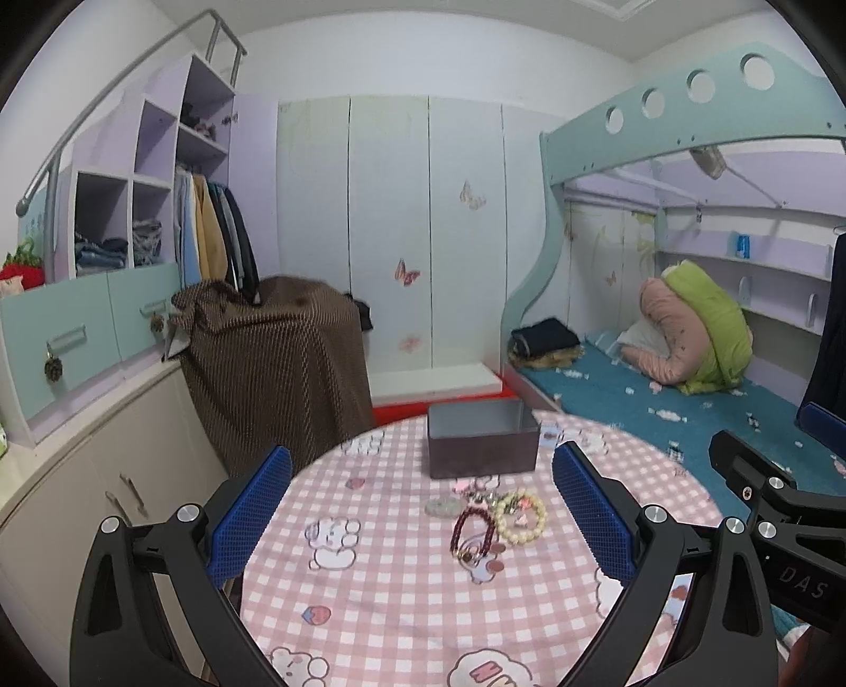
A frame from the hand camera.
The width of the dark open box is 144 millimeters.
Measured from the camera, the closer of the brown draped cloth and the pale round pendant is the pale round pendant.
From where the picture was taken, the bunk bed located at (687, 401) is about 1056 millimeters away.
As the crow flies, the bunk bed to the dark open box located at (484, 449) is 1239 millimeters.
